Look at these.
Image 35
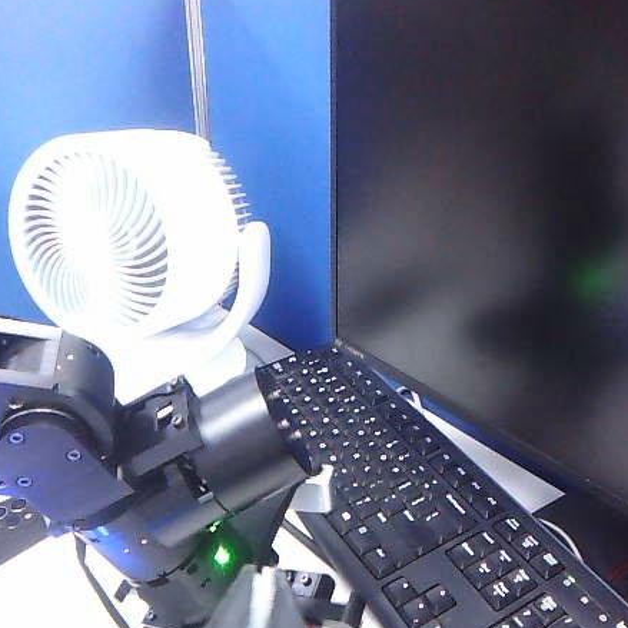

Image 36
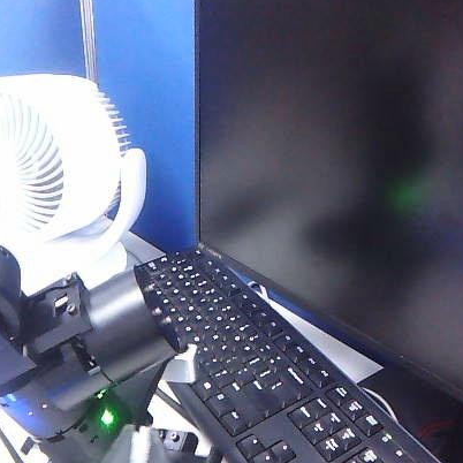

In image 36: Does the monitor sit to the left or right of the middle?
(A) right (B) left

A

